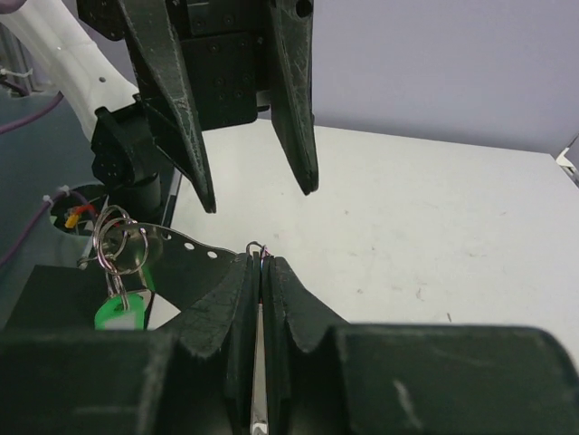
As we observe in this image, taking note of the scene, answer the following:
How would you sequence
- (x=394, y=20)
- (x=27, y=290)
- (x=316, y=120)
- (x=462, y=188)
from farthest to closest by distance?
(x=316, y=120)
(x=462, y=188)
(x=394, y=20)
(x=27, y=290)

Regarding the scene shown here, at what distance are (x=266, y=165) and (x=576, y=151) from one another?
644mm

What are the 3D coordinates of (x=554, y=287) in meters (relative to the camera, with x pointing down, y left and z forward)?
(0.096, -0.361, 0.551)

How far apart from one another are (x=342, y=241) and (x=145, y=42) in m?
0.41

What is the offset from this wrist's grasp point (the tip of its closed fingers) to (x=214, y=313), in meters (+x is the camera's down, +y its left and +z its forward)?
(0.004, 0.006, -0.061)

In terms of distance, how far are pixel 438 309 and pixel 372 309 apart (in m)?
0.09

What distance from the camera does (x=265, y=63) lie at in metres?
0.20

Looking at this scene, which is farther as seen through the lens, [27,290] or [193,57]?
[27,290]

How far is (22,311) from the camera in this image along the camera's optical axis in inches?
14.89

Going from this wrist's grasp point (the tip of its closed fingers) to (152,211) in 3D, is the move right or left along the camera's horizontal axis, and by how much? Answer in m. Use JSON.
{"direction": "left", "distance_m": 0.160}

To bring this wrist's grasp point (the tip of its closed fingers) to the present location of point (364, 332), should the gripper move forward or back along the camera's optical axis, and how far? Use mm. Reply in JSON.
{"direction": "back", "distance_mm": 115}

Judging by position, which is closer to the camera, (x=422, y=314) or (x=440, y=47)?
(x=422, y=314)

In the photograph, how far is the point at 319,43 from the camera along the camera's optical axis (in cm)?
65.1

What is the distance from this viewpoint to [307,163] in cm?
16.2

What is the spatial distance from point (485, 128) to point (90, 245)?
28.96 inches

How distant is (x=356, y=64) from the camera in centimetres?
68.0

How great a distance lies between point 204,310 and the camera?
90mm

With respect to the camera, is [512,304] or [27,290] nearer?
[27,290]

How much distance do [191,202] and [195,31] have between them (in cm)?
36.8

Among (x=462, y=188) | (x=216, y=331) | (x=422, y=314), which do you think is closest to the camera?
(x=216, y=331)

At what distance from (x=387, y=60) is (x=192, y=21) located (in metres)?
0.56

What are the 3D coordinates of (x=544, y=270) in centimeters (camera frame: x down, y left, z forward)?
(7.5, -36.1, 57.3)

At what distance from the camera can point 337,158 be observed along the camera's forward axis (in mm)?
673

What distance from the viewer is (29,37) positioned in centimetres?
39.4

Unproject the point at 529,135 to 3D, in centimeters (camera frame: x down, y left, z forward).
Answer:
(-16.4, -47.9, 80.5)

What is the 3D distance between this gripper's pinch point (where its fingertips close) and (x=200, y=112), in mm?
105

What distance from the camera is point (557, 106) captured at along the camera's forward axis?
759 mm
